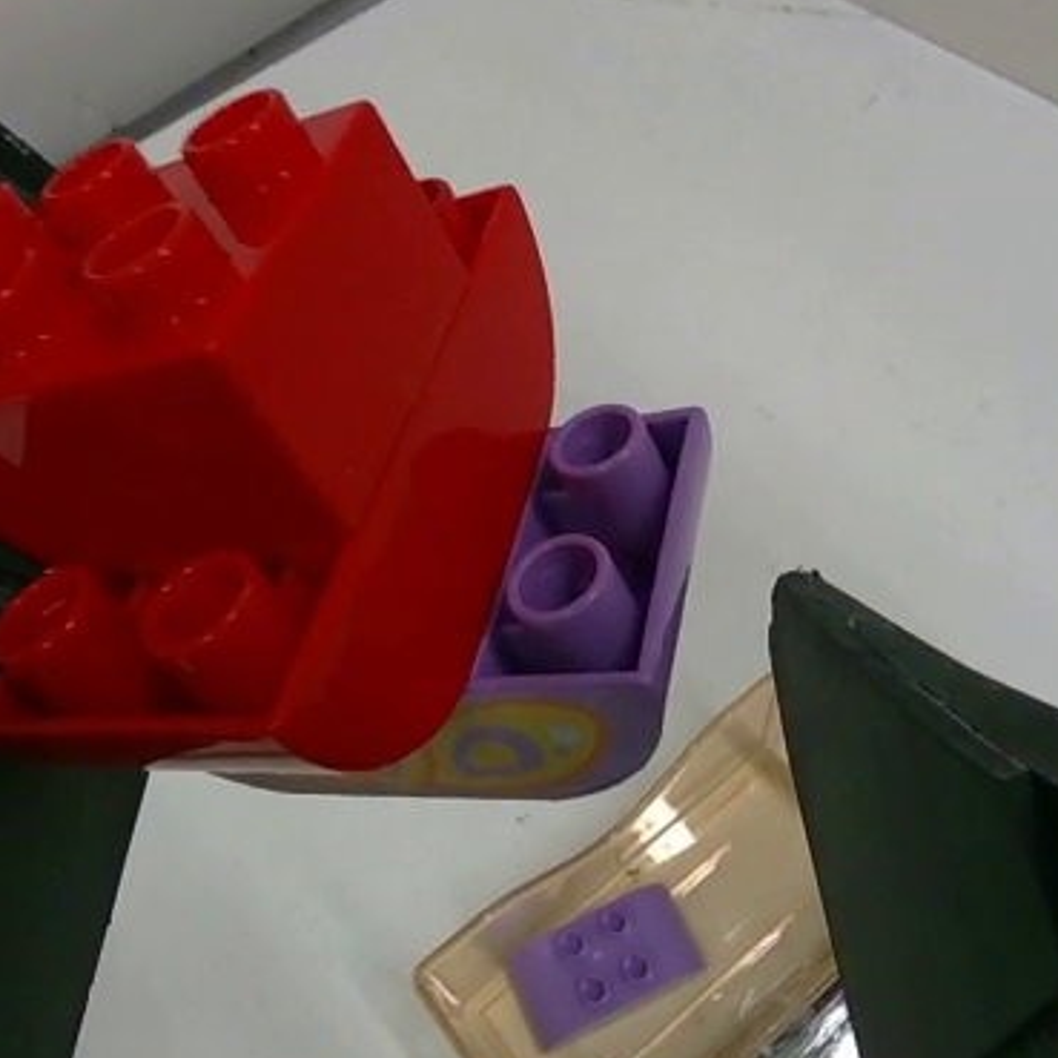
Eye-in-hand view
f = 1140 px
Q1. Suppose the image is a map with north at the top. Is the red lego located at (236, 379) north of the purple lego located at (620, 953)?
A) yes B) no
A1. A

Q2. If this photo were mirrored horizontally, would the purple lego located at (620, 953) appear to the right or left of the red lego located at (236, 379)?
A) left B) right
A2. A

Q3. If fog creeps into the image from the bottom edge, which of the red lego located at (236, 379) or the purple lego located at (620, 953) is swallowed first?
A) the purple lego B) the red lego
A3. A

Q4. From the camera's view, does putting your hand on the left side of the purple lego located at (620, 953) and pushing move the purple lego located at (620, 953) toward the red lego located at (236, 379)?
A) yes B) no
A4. B

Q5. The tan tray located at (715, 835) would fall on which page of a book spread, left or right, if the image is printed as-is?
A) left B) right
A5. B

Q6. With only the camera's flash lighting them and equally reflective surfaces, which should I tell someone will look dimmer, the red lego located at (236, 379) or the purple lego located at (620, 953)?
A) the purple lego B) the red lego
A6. A

